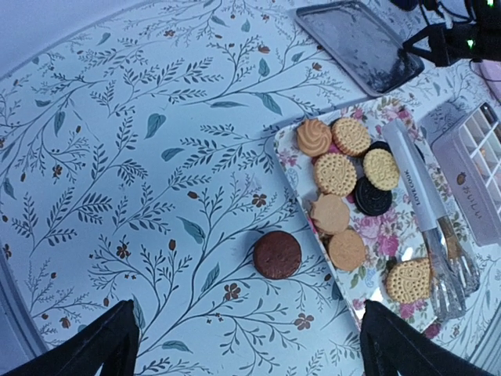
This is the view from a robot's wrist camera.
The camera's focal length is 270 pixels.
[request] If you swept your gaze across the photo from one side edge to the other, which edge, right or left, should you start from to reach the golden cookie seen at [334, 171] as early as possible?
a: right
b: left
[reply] a
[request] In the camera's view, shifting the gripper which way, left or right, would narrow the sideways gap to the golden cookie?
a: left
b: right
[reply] b
